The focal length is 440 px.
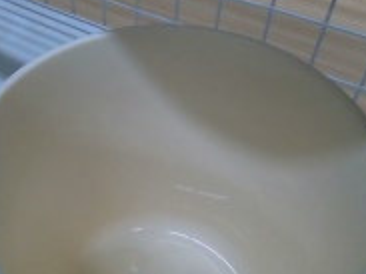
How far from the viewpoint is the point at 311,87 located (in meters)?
0.098

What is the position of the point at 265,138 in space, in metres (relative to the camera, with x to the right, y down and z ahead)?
(0.020, 0.000, 0.114)

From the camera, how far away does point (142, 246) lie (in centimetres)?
13.8

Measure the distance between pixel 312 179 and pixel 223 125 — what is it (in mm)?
29

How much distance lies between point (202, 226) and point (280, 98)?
5.4 cm

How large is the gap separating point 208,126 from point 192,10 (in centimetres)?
21.2

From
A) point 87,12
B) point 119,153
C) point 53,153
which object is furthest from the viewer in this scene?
point 87,12

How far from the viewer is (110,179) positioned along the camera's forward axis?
130 millimetres

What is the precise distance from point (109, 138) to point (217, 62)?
0.037 metres

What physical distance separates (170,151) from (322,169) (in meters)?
0.046

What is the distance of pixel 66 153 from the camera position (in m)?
0.112

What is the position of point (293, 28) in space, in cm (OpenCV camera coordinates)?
(7.4, -7.4, 30.9)

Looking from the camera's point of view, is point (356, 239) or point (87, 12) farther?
point (87, 12)

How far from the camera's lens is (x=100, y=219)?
135mm

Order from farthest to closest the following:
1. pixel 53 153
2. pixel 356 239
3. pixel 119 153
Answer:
pixel 119 153 → pixel 53 153 → pixel 356 239

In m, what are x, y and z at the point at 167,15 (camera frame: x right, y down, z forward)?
(-0.012, -0.087, 0.311)

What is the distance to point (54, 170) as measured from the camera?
10.9 cm

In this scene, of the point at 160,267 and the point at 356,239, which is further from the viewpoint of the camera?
the point at 160,267

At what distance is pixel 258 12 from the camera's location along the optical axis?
0.318 meters

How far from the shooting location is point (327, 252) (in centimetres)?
9.5

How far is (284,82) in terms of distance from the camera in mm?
102

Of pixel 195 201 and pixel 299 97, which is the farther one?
pixel 195 201

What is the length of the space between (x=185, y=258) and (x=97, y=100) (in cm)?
5.7
